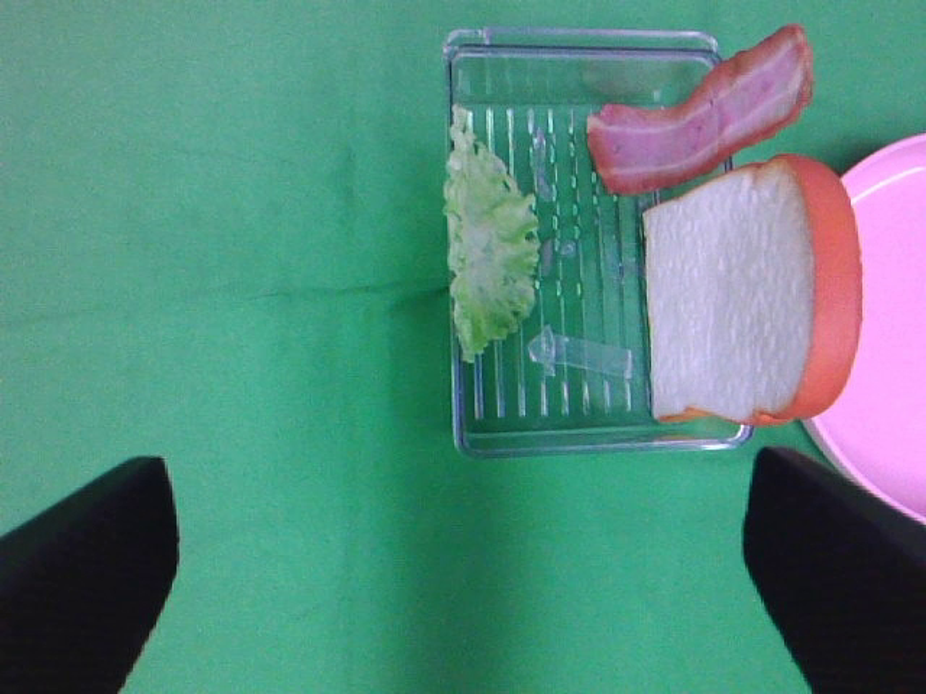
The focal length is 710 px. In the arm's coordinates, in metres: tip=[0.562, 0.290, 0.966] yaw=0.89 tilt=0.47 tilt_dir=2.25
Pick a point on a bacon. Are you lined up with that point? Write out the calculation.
Bacon: pixel (754, 94)
Going straight down, the gripper lands at: (396, 424)
Gap right in the picture: about 0.149 m
Gap up in the picture: about 0.149 m
Picture right, in the arm's axes = (cos(yaw), sin(yaw)) = (cos(0.89), sin(0.89)) = (0.629, 0.777)
Picture up, in the arm's axes = (-sin(yaw), cos(yaw)) = (-0.777, 0.629)
Move = gap right * picture right + gap up * picture up = 0.149 * (0.629, 0.777) + 0.149 * (-0.777, 0.629) = (-0.022, 0.209) m
Goal = tip + move = (0.562, 0.290) + (-0.022, 0.209) = (0.540, 0.499) m
Distance to move = sqrt((-0.022)^2 + 0.209^2) = 0.210 m
Lined up (within 0.02 m)? 0.210 >= 0.02, so no
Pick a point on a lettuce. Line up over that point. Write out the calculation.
Lettuce: pixel (494, 256)
Going straight down, the gripper lands at: (396, 424)
Gap right in the picture: about 0.047 m
Gap up in the picture: about 0.085 m
Picture right, in the arm's axes = (cos(yaw), sin(yaw)) = (cos(0.89), sin(0.89)) = (0.629, 0.777)
Picture up, in the arm's axes = (-sin(yaw), cos(yaw)) = (-0.777, 0.629)
Move = gap right * picture right + gap up * picture up = 0.047 * (0.629, 0.777) + 0.085 * (-0.777, 0.629) = (-0.036, 0.090) m
Goal = tip + move = (0.562, 0.290) + (-0.036, 0.090) = (0.526, 0.380) m
Distance to move = sqrt((-0.036)^2 + 0.090^2) = 0.097 m
Lined up to begin with (within 0.02 m)? 0.097 >= 0.02, so no
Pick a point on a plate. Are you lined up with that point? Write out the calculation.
Plate: pixel (870, 434)
Going straight down, the gripper lands at: (396, 424)
Gap right in the picture: about 0.242 m
Gap up in the picture: about -0.001 m
Picture right, in the arm's axes = (cos(yaw), sin(yaw)) = (cos(0.89), sin(0.89)) = (0.629, 0.777)
Picture up, in the arm's axes = (-sin(yaw), cos(yaw)) = (-0.777, 0.629)
Move = gap right * picture right + gap up * picture up = 0.242 * (0.629, 0.777) + (-0.001) * (-0.777, 0.629) = (0.153, 0.187) m
Goal = tip + move = (0.562, 0.290) + (0.153, 0.187) = (0.715, 0.477) m
Distance to move = sqrt(0.153^2 + 0.187^2) = 0.242 m
Lined up (within 0.02 m)? 0.242 >= 0.02, so no
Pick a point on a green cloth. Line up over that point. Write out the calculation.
Green cloth: pixel (223, 232)
Going straight down, the gripper lands at: (396, 424)
Gap right in the picture: about -0.087 m
Gap up in the picture: about 0.093 m
Picture right, in the arm's axes = (cos(yaw), sin(yaw)) = (cos(0.89), sin(0.89)) = (0.629, 0.777)
Picture up, in the arm's axes = (-sin(yaw), cos(yaw)) = (-0.777, 0.629)
Move = gap right * picture right + gap up * picture up = -0.087 * (0.629, 0.777) + 0.093 * (-0.777, 0.629) = (-0.127, -0.009) m
Goal = tip + move = (0.562, 0.290) + (-0.127, -0.009) = (0.435, 0.281) m
Distance to move = sqrt((-0.127)^2 + (-0.009)^2) = 0.127 m
Lined up to begin with (within 0.02 m)? 0.127 >= 0.02, so no
